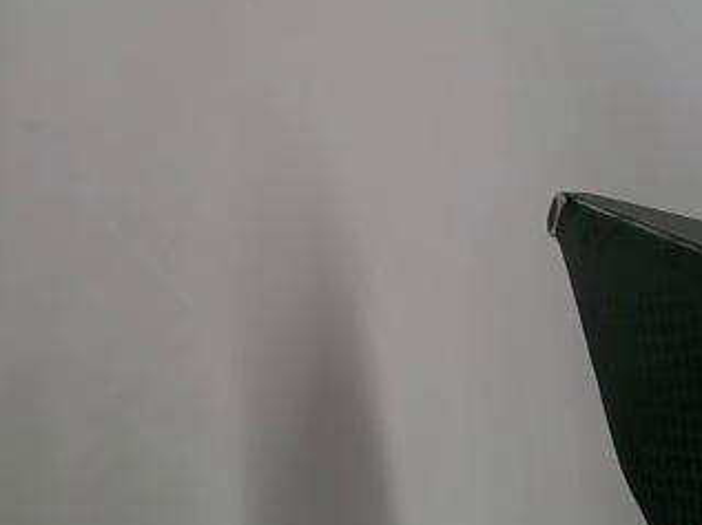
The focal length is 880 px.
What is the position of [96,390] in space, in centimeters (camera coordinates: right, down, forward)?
(-3.6, 1.8, 12.2)

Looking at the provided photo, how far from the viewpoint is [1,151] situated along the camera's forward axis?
13.2 cm

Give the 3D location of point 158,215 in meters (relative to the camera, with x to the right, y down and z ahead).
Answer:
(-0.032, -0.008, 0.140)

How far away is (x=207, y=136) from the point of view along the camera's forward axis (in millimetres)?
154

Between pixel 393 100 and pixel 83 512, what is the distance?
0.336ft

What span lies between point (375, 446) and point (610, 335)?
0.054 metres

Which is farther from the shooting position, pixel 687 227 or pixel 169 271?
pixel 169 271

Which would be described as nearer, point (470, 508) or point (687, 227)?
point (687, 227)

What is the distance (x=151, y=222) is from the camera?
0.457 feet

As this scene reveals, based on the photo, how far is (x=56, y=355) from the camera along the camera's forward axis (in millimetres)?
121

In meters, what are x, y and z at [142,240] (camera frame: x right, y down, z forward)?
(-0.033, -0.004, 0.137)

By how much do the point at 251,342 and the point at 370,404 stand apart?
21 mm

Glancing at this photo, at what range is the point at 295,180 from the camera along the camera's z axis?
0.158 m

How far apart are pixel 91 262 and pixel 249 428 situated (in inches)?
1.36

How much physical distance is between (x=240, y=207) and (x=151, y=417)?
0.042 meters

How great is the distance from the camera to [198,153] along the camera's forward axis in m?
0.151

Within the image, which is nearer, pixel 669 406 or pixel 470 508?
pixel 669 406

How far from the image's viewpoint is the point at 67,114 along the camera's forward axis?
14.2 centimetres

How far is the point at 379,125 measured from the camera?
0.174m

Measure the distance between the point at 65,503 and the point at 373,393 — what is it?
2.04 inches

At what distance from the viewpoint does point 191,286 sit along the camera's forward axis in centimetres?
13.7
